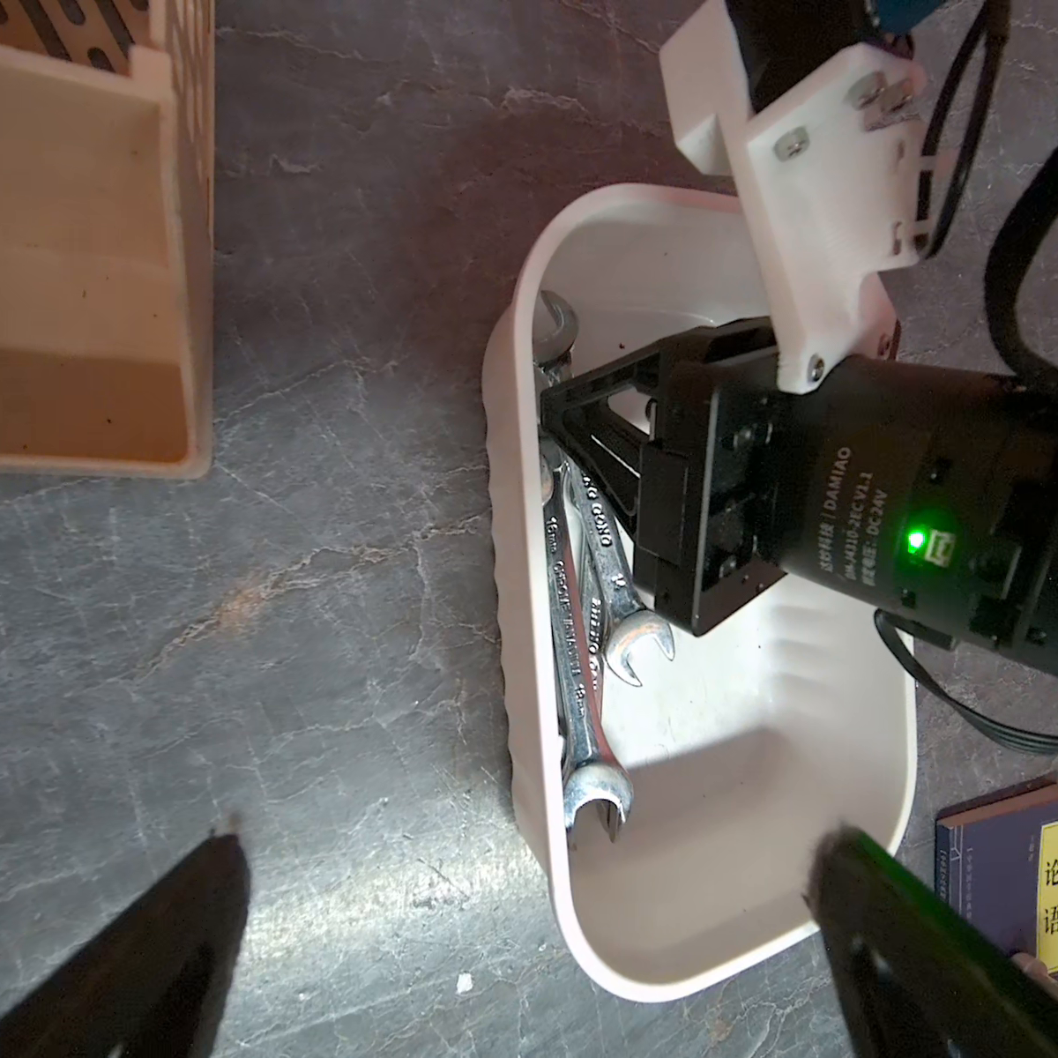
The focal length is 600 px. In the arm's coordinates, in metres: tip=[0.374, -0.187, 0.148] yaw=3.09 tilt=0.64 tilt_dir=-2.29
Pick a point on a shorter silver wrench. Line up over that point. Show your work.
Shorter silver wrench: pixel (614, 585)
Spot straight below the gripper: (379, 678)
Gap right in the image ~ 0.097 m
Gap up in the image ~ 0.029 m
Image right, in the arm's axes = (cos(yaw), sin(yaw)) = (cos(3.09), sin(3.09)) = (-0.999, 0.052)
Image up, in the arm's axes = (-sin(yaw), cos(yaw)) = (-0.052, -0.999)
Move = gap right * image right + gap up * image up = 0.097 * (-0.999, 0.052) + 0.029 * (-0.052, -0.999) = (-0.098, -0.024) m
New position = tip + move = (0.374, -0.187) + (-0.098, -0.024) = (0.276, -0.211) m
Length of the move = sqrt((-0.098)**2 + (-0.024)**2) = 0.101 m
Lined up before the move (within 0.02 m)? 0.101 >= 0.02, so no
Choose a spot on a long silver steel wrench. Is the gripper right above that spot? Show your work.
Long silver steel wrench: pixel (573, 677)
Spot straight below the gripper: (379, 678)
Gap right in the image ~ 0.075 m
Gap up in the image ~ -0.005 m
Image right, in the arm's axes = (cos(yaw), sin(yaw)) = (cos(3.09), sin(3.09)) = (-0.999, 0.052)
Image up, in the arm's axes = (-sin(yaw), cos(yaw)) = (-0.052, -0.999)
Move = gap right * image right + gap up * image up = 0.075 * (-0.999, 0.052) + (-0.005) * (-0.052, -0.999) = (-0.075, 0.009) m
New position = tip + move = (0.374, -0.187) + (-0.075, 0.009) = (0.299, -0.178) m
Length of the move = sqrt((-0.075)**2 + 0.009**2) = 0.076 m
Lined up (within 0.02 m)? 0.076 >= 0.02, so no
